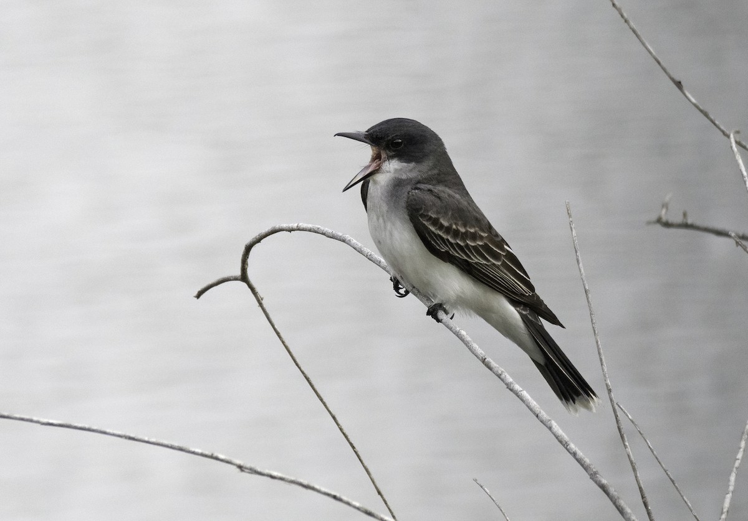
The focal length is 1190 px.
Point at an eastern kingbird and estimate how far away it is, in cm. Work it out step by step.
Position in the image: (454, 248)
Endpoints: (362, 134), (588, 409)
Span in pixels = sqrt((588 - 362)^2 + (409 - 134)^2) = 356 px
Actual span ≈ 17.5 cm
Depth = focal length * actual span / span in pixels = 1190 * 17.5 / 356 = 58.5 cm
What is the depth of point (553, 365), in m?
0.582
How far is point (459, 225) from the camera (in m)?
0.579
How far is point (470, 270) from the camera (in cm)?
58.4
